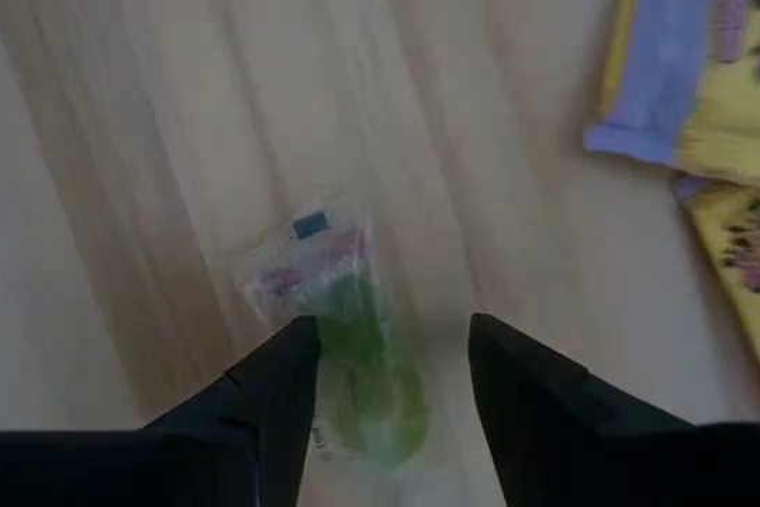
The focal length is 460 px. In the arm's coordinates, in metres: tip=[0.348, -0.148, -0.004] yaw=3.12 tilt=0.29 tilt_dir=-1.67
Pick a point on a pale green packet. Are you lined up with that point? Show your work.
Pale green packet: pixel (335, 324)
Where the gripper would land: (383, 330)
Gap right in the image ≈ -0.011 m
Gap up in the image ≈ 0.002 m
Image right, in the arm's axes = (cos(yaw), sin(yaw)) = (cos(3.12), sin(3.12)) = (-1.000, 0.022)
Image up, in the arm's axes = (-sin(yaw), cos(yaw)) = (-0.022, -1.000)
Move = gap right × image right + gap up × image up = -0.011 × (-1.000, 0.022) + 0.002 × (-0.022, -1.000) = (0.011, -0.002) m
New position = tip + move = (0.348, -0.148) + (0.011, -0.002) = (0.359, -0.150) m
Distance to move = √(0.011² + (-0.002)²) = 0.011 m
Lined up (within 0.02 m)? 0.011 < 0.02, so yes
